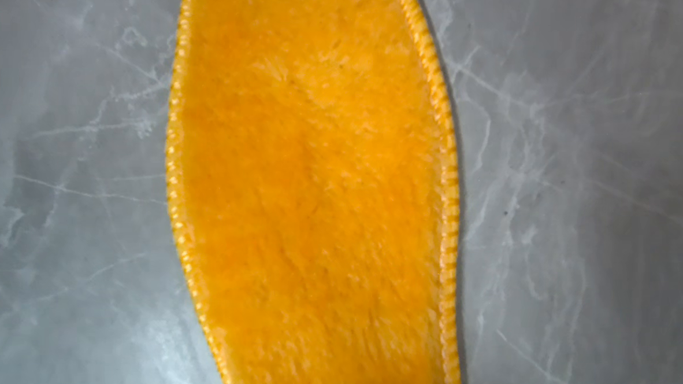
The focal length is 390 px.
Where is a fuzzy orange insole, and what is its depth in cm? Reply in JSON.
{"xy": [315, 189], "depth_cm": 10.7}
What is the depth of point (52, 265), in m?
0.111
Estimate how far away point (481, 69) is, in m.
0.111
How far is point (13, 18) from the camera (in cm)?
11.9
